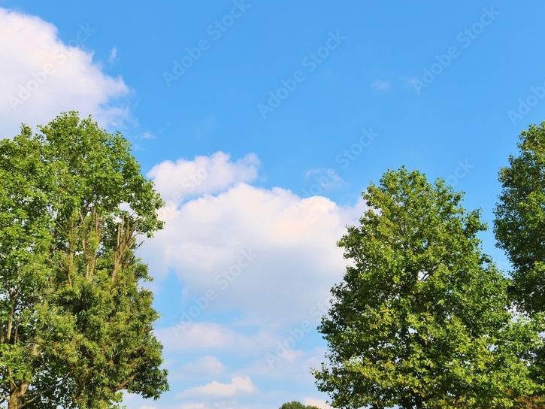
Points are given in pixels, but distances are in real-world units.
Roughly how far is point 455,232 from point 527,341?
22.8 feet

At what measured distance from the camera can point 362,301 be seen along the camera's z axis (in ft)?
87.0

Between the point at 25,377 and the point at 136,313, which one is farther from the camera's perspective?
the point at 136,313

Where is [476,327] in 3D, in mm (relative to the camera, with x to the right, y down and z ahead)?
(10611, 6384, 24380)

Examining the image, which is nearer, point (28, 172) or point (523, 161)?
point (28, 172)

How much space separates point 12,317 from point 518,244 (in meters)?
31.1

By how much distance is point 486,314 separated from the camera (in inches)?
957

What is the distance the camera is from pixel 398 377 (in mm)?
22969

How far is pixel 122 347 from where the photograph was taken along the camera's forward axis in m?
27.4

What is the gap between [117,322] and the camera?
26.8 metres

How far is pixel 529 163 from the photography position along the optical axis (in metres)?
31.4

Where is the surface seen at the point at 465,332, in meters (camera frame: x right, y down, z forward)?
(9.75, 6.47, 23.68)

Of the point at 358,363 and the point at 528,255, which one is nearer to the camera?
the point at 358,363

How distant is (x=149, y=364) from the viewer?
102 ft

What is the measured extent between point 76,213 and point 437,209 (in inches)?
879

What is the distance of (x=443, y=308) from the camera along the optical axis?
82.0 feet

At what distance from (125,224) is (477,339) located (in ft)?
75.4

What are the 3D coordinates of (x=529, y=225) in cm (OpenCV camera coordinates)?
(1570, 125, 2868)

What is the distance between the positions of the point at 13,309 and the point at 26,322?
1.58 metres

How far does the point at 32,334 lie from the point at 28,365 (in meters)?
1.82

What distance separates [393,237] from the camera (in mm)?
26506
